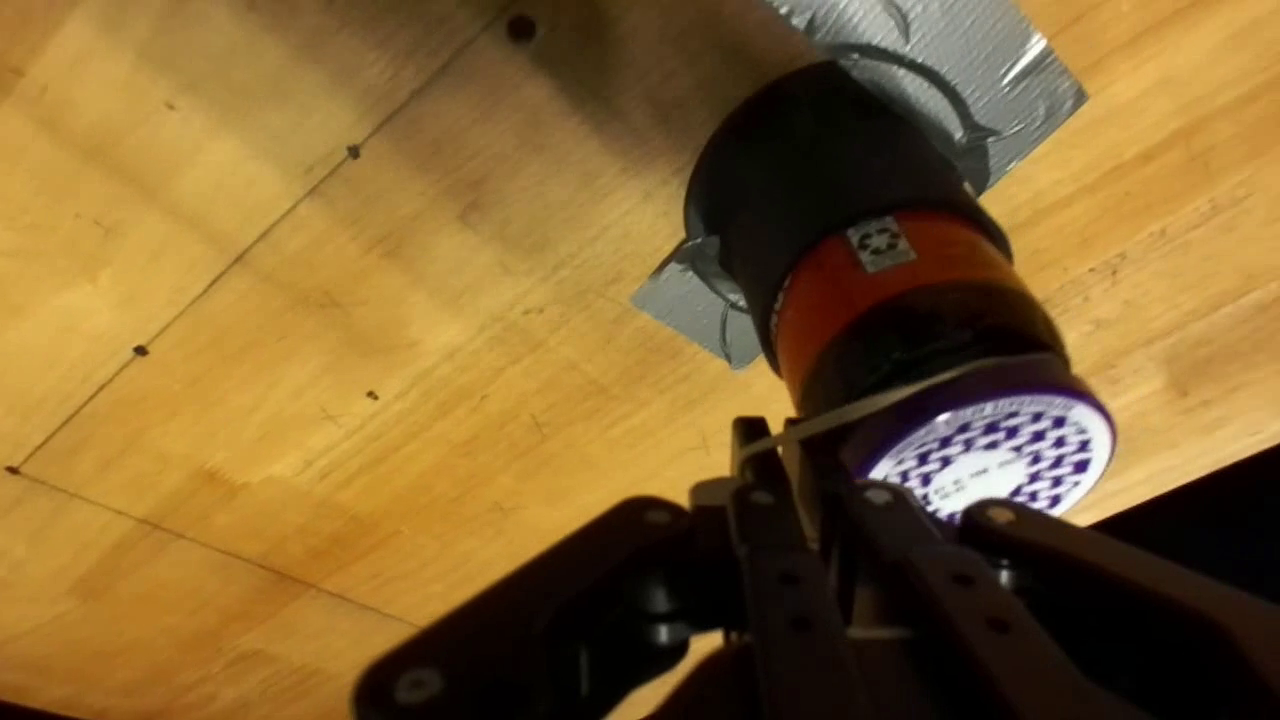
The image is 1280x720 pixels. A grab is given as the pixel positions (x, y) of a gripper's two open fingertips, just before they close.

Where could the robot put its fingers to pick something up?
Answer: [[777, 433], [1082, 261]]

